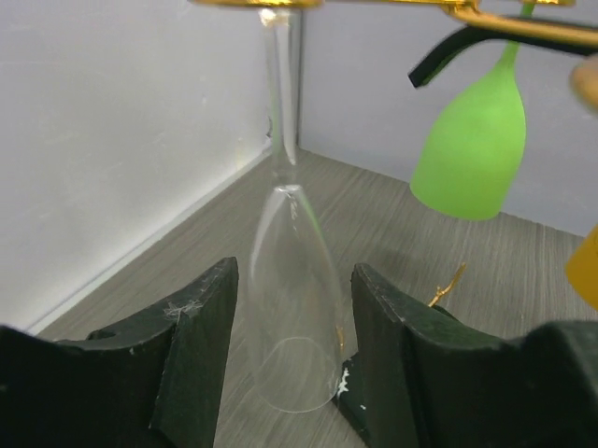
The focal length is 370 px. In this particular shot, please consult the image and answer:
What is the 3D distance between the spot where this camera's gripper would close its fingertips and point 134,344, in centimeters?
9.2

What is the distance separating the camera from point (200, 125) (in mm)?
478

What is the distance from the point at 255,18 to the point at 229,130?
0.512 ft

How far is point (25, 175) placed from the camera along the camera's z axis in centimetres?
31.0

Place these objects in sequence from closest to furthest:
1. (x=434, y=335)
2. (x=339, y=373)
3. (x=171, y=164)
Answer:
(x=434, y=335), (x=339, y=373), (x=171, y=164)

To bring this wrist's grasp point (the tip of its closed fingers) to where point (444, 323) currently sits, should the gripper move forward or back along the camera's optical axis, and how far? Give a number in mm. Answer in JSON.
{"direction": "back", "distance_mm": 66}

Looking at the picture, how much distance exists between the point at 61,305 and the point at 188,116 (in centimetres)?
25.5

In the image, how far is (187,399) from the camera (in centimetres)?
8.1

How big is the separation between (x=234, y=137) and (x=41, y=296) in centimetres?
32.4

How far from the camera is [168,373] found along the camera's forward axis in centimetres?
6.9

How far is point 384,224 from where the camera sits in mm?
478

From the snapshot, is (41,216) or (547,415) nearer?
(547,415)

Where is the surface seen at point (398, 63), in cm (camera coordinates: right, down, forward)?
(14.5, -23.8, 53.2)

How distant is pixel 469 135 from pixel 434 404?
0.264m

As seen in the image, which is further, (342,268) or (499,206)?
(342,268)

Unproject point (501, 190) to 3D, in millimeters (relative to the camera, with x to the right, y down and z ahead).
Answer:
(167, -29, 300)

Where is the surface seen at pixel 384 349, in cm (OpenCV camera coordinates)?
(2.2, 3.1, 9.2)

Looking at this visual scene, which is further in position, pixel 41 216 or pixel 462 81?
pixel 462 81

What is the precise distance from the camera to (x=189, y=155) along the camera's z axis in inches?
18.90

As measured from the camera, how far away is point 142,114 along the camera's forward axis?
393mm

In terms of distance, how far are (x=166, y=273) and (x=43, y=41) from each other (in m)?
0.234

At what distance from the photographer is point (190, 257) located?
0.418 m

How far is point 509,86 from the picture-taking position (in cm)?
27.1

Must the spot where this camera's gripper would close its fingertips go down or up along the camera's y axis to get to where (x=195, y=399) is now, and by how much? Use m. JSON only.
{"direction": "down", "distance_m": 0.025}

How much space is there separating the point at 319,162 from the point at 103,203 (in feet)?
1.069

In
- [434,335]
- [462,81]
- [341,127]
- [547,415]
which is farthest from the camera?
[341,127]

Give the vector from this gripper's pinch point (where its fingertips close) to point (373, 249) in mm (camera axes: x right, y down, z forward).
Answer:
(91, 12, 291)
